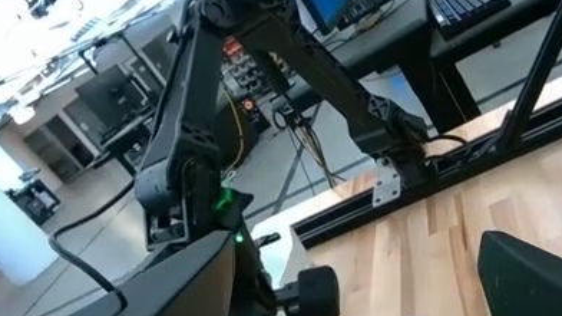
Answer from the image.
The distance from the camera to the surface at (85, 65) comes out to 527 cm.
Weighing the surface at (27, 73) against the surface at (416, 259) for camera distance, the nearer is the surface at (416, 259).
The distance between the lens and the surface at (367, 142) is 69 cm.
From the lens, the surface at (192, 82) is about 46 cm away.
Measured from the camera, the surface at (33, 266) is 545 cm away.
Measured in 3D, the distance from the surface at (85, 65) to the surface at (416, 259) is 533 cm.
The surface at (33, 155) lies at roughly 551 cm from the camera.
